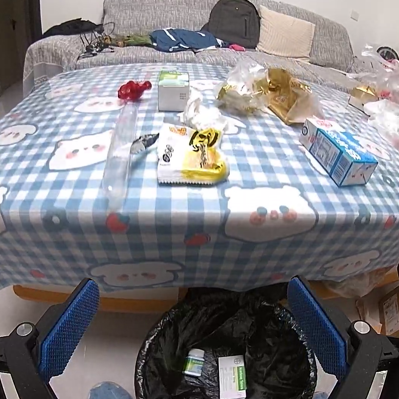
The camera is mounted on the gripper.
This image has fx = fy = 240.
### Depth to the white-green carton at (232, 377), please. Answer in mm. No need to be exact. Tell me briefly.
It's roughly 430 millimeters from the lens.

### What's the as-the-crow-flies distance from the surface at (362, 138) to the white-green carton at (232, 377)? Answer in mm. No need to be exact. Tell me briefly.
Roughly 609 millimeters.

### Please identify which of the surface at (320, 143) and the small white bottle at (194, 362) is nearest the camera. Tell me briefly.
The surface at (320, 143) is closest.

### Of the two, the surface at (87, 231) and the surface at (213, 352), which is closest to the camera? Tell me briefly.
Looks like the surface at (87, 231).

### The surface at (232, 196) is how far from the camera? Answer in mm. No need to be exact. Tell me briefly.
The depth is 231 millimeters.

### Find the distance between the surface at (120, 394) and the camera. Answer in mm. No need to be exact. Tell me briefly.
Roughly 376 millimeters.

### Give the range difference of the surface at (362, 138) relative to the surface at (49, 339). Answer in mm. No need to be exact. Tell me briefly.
345 millimeters.

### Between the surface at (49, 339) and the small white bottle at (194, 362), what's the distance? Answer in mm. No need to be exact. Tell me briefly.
My estimate is 511 millimeters.

